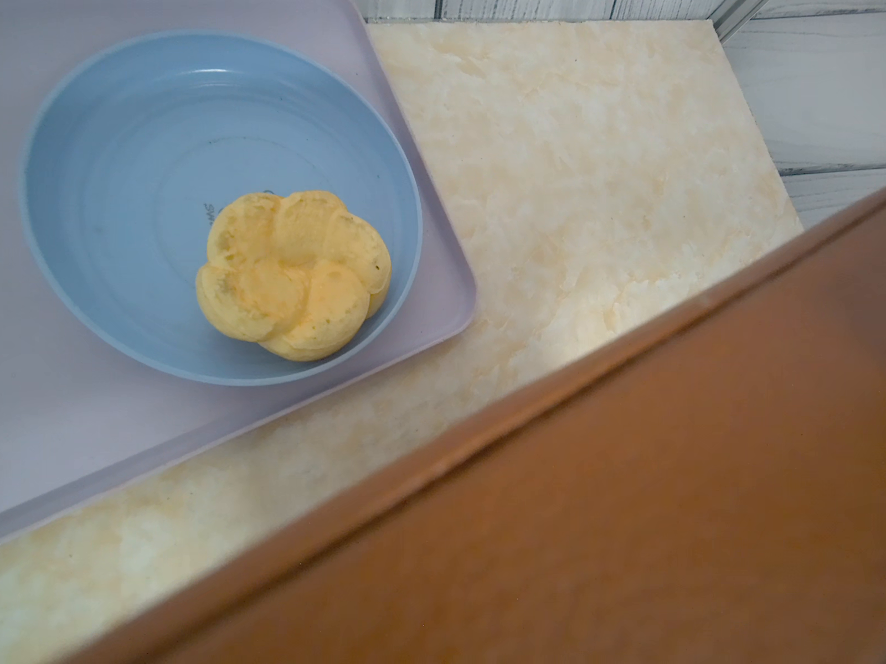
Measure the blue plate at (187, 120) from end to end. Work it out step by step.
Physical size ≈ 19.0 cm
Edge pixels: (187, 378), (255, 39)
Size in pixels = √((255 − 187)² + (378 − 39)²) = 346 px
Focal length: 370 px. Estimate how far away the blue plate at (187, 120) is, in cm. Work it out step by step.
Depth = focal length × physical size / size in pixels = 370 × 19.0 / 346 = 20.3 cm
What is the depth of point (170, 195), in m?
0.21
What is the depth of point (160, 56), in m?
0.20
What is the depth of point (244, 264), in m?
0.18
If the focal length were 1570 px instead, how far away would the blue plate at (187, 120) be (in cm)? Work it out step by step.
Depth = focal length × physical size / size in pixels = 1570 × 19.0 / 346 = 86.2 cm
